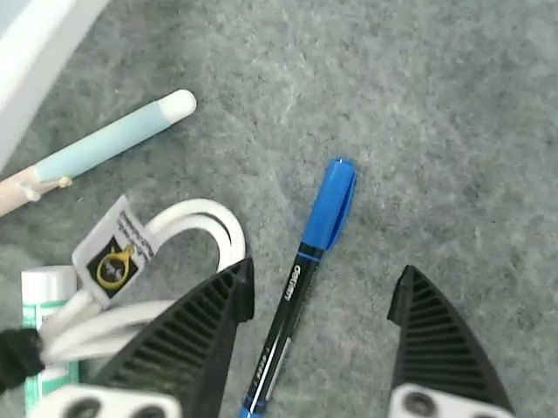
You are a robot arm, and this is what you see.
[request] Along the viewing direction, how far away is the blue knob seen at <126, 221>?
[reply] I can't spot any blue knob.
[request] the depth at pixel <235, 216>?
[reply] 180 millimetres
